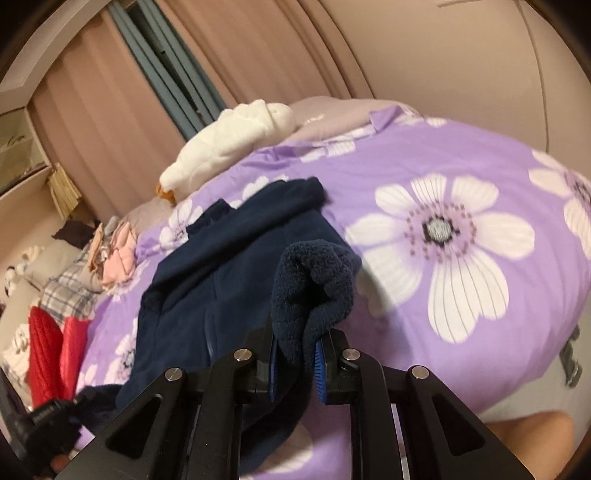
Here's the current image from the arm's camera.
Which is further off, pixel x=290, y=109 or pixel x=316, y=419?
Pixel x=290, y=109

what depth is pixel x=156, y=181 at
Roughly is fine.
51 inches

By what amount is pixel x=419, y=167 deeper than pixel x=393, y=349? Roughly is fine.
6 inches

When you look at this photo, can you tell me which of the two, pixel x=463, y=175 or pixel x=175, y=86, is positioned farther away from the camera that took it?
Pixel x=175, y=86

